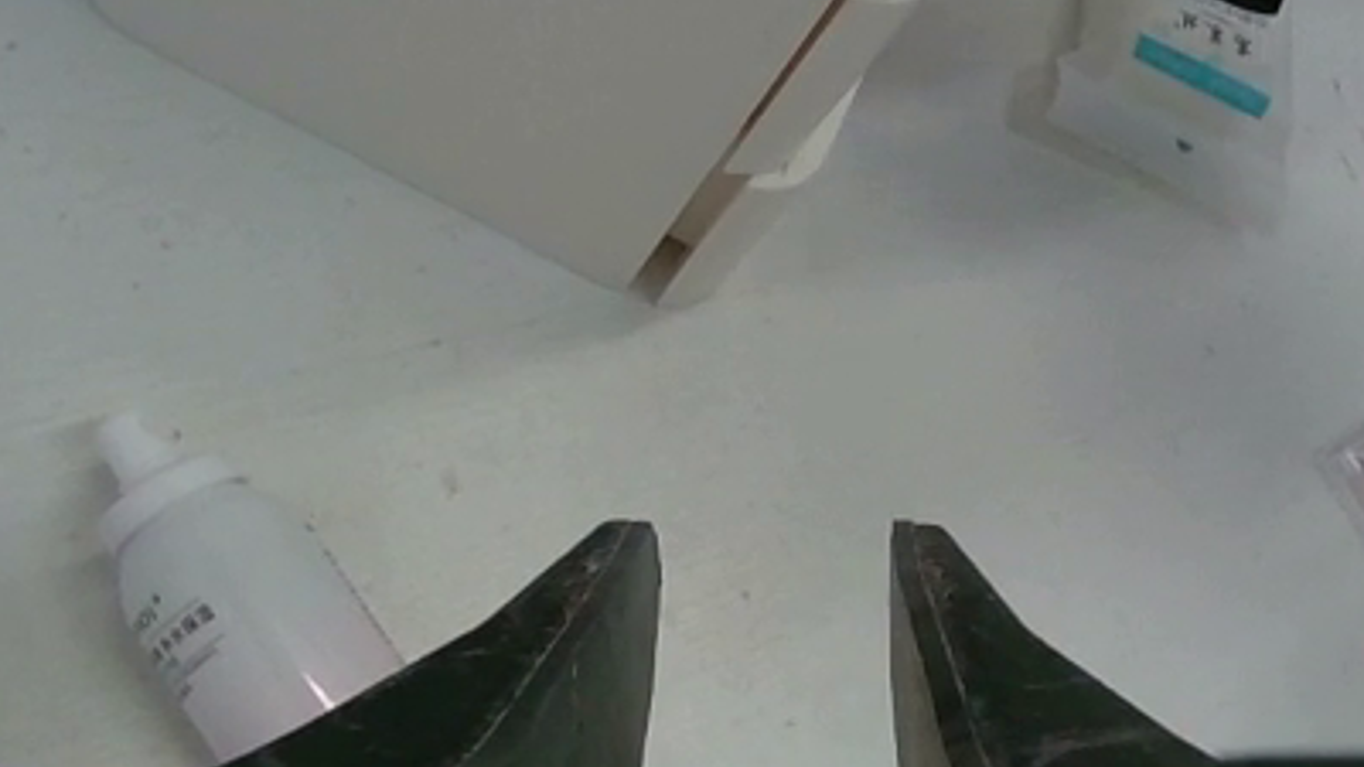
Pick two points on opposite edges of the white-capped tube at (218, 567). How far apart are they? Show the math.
Actual size ≈ 4.1 cm
Edges: (130, 629), (292, 516)
Size in the image = √((292 − 130)² + (629 − 516)²) = 198 px
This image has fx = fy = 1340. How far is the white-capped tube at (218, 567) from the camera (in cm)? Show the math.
Depth = focal length × actual size / size in the image = 1340 × 4.1 / 198 = 27.7 cm
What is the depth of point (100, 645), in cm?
31.4
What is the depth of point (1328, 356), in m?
0.53
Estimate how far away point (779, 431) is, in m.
0.41
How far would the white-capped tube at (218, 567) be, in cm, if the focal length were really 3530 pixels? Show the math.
Depth = focal length × actual size / size in the image = 3530 × 4.1 / 198 = 73.1 cm
